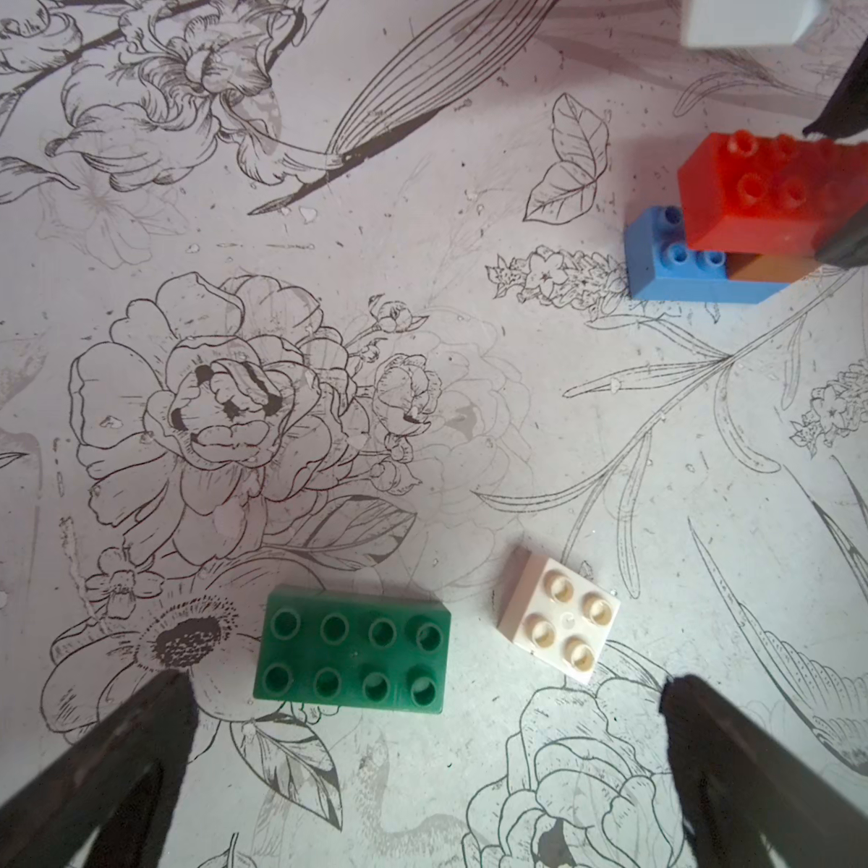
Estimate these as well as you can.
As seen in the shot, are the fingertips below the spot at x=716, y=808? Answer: No.
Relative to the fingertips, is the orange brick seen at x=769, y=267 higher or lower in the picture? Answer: The orange brick seen at x=769, y=267 is higher in the picture.
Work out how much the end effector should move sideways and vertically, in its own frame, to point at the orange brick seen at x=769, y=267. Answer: The in-plane displacement from the gripper axis to the orange brick seen at x=769, y=267 amounts to 13.6 cm right and 5.3 cm up.
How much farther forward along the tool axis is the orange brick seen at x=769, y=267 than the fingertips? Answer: Close to 14.0 cm.
